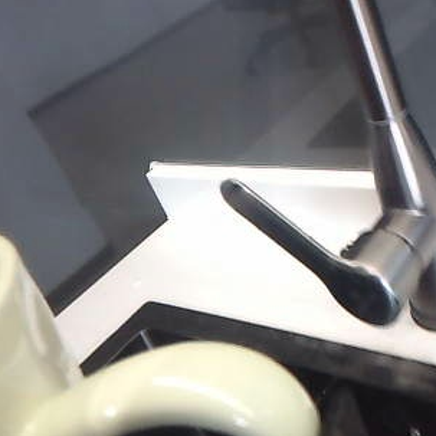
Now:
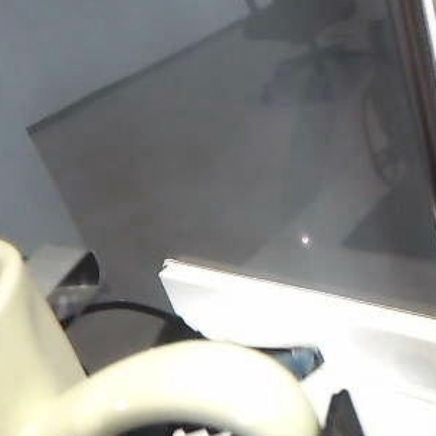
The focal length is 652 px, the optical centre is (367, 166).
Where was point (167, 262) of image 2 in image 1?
[153, 165]
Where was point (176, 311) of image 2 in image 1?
[165, 209]
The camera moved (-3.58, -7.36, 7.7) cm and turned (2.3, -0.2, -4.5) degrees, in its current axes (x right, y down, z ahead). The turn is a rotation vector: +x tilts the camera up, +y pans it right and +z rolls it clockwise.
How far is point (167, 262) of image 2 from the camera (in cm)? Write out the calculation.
Match in image 1: (153, 165)
Lens distortion: small
With the camera's turn undone = (153, 165) rotated by (-2.3, 0.2, 4.5) degrees = (155, 174)
Disparity in y = 174 - 262 = -88 px
Pixels from centre = 174 - 166 = 8 px
Depth = (focal length · move down - pixels from centre · move ahead) / disparity = (652 · (-7.36) - 8 · 7.7) / (-88) = (-4798.72 - 61.6) / (-88) = -4860.32 / (-88) = 55.2 cm
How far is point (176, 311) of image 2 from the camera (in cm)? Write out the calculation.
Match in image 1: (165, 209)
Lens distortion: small
With the camera's turn undone = (165, 209) rotated by (-2.3, 0.2, 4.5) degrees = (163, 219)
Disparity in y = 219 - 311 = -92 px
Pixels from centre = 219 - 166 = 53 px
Depth = (focal length · move down - pixels from centre · move ahead) / disparity = (652 · (-7.36) - 53 · 7.7) / (-92) = (-4798.72 - 408.1) / (-92) = -5206.82 / (-92) = 56.6 cm
